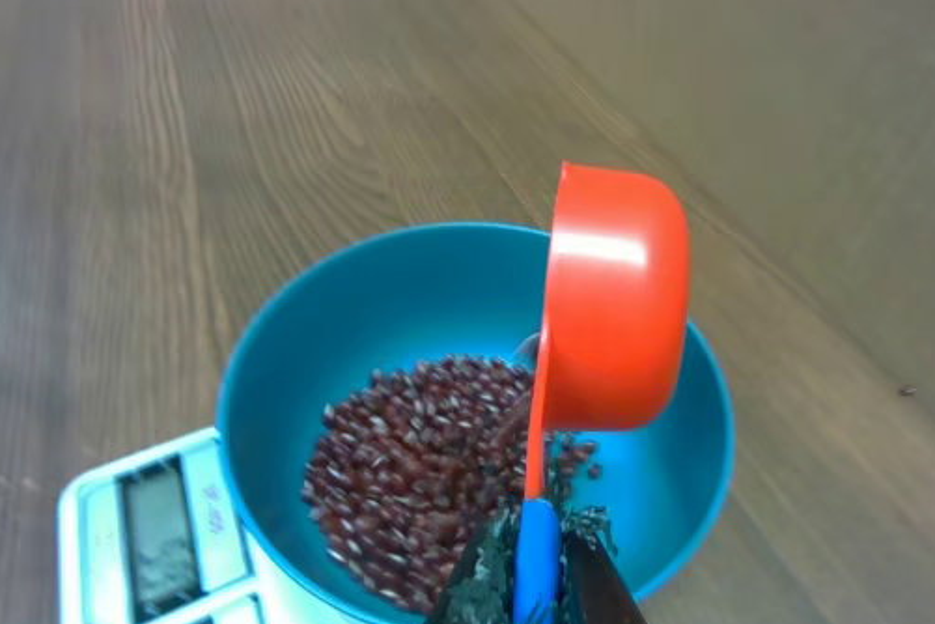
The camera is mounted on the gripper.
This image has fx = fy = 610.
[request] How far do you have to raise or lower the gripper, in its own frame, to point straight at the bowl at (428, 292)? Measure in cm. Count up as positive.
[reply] -3
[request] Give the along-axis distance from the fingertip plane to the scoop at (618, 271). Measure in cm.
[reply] 4
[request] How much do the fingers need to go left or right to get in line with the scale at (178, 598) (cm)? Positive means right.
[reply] -14
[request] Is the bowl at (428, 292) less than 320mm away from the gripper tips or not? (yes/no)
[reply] Yes
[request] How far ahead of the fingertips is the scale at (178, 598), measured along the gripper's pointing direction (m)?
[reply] 0.09
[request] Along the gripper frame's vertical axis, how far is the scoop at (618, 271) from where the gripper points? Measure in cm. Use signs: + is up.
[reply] 3
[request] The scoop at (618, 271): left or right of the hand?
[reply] right
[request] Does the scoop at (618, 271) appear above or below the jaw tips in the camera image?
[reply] Above
